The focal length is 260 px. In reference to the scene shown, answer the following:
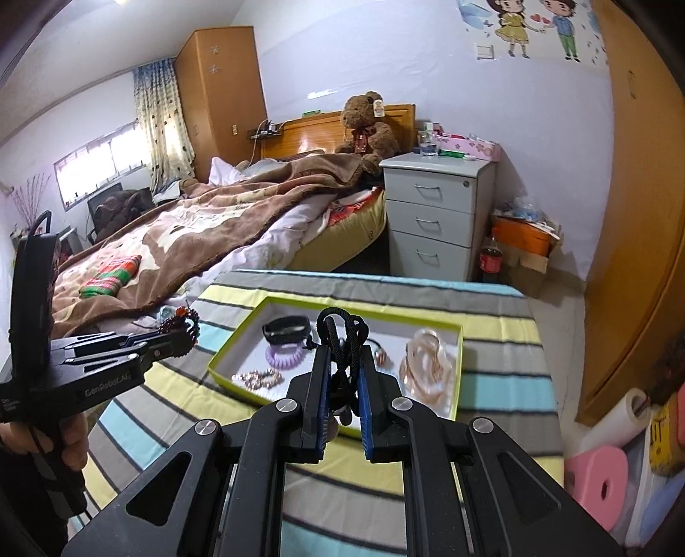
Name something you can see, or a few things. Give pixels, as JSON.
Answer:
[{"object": "black cord", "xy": [342, 334]}]

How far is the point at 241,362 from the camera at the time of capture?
325 millimetres

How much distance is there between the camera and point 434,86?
39.81 inches

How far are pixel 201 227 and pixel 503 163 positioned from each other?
1435 mm

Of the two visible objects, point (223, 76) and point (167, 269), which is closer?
point (167, 269)

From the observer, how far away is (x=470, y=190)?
31.68 inches

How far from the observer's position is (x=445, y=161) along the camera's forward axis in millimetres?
890

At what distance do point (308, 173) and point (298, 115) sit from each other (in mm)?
1035

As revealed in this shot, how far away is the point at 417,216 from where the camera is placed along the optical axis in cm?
100.9

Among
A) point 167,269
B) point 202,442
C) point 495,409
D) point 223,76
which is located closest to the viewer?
point 202,442

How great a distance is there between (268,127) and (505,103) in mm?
1736

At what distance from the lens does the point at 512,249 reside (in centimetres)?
97.1

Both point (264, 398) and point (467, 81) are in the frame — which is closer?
point (264, 398)

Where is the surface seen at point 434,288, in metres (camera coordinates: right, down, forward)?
(0.147, 0.002, 0.399)

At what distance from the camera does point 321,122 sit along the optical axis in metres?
1.535

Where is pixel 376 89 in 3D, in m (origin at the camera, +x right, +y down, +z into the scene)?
(0.211, -1.173, 1.233)

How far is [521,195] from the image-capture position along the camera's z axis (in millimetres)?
1024

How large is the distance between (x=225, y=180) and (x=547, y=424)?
208.0 centimetres
